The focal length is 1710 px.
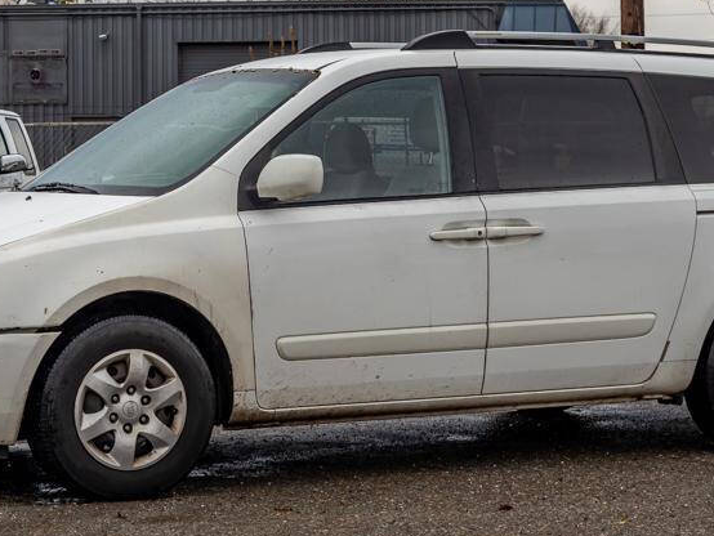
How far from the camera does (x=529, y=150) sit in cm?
740

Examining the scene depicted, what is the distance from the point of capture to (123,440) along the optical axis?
6.54 metres

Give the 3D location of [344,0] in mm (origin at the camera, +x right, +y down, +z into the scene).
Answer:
(-285, -6213, 39421)

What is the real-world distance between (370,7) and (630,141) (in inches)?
1270

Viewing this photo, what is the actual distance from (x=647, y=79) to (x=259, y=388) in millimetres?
2391

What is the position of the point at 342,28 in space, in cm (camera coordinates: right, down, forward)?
(-34, -555, 3942)

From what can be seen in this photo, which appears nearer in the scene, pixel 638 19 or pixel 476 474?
pixel 476 474

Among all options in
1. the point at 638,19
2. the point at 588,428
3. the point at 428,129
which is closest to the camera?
the point at 428,129

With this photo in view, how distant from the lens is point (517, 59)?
752 centimetres

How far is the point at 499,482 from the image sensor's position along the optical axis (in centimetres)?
711

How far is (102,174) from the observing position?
7272mm

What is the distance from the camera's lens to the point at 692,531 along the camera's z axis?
20.3ft

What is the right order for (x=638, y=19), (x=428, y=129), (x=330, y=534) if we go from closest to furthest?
(x=330, y=534)
(x=428, y=129)
(x=638, y=19)

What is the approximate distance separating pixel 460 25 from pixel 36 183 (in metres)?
31.5

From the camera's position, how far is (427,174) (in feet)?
23.5

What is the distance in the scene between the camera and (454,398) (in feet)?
23.4

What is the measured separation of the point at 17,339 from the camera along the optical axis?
643 cm

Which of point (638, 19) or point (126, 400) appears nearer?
point (126, 400)

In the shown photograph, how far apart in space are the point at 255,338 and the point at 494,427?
227 cm

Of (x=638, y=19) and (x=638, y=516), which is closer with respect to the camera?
(x=638, y=516)

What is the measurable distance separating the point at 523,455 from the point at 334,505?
1444 mm

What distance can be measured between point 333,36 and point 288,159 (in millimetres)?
33379

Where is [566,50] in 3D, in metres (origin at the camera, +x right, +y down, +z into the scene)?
(0.95, -0.99, 7.72)
